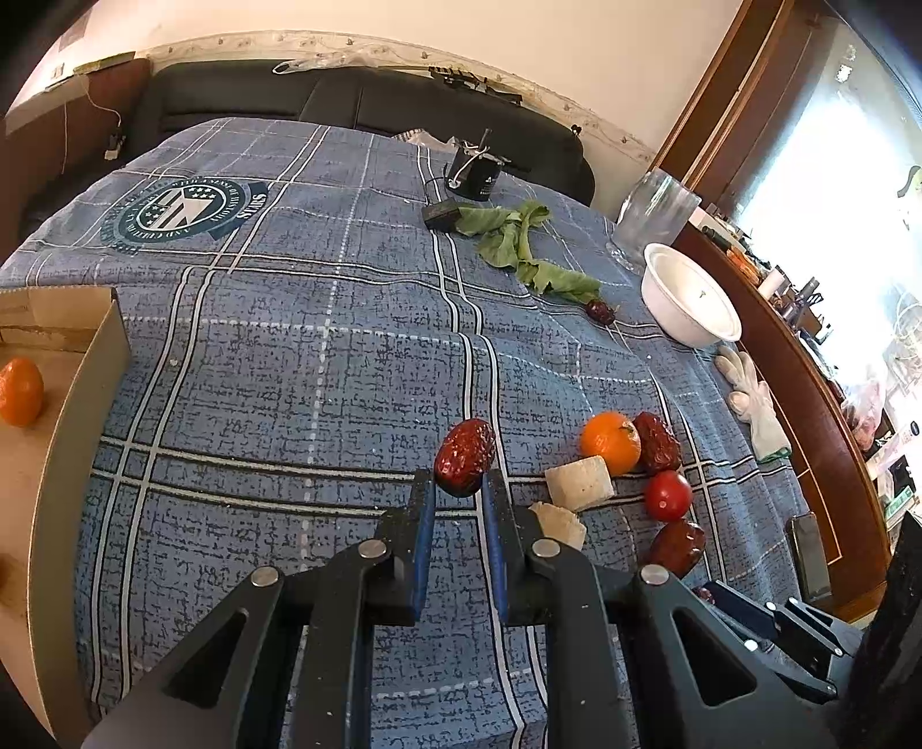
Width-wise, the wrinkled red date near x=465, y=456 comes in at 0.7 in.
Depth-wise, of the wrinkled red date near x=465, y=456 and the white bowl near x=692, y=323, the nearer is the wrinkled red date.
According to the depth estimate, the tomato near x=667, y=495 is 6.4 in from the camera.
